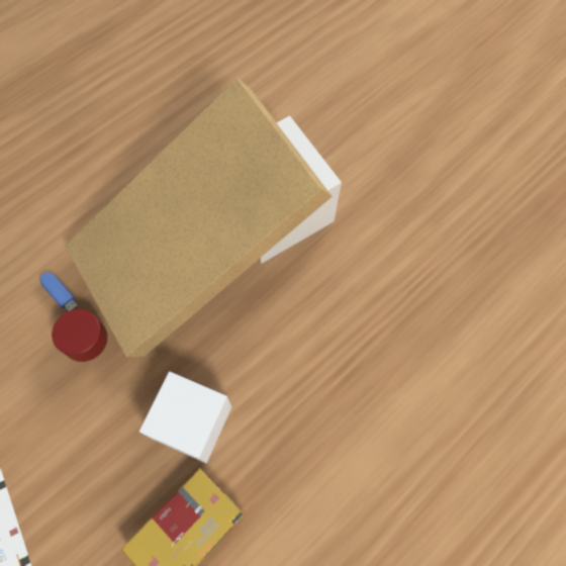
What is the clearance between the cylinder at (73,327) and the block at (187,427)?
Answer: 0.066 m
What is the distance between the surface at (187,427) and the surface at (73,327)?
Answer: 0.122 m
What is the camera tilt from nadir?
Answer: 21°
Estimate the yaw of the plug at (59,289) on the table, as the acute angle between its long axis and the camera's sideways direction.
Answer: 46°
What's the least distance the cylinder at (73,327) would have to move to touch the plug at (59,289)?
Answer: 0.008 m
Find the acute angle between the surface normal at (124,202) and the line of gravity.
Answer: 28°
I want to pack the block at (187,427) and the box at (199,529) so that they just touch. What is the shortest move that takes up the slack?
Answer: 0.005 m
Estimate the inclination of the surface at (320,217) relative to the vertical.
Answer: 0°
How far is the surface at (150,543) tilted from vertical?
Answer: 90°
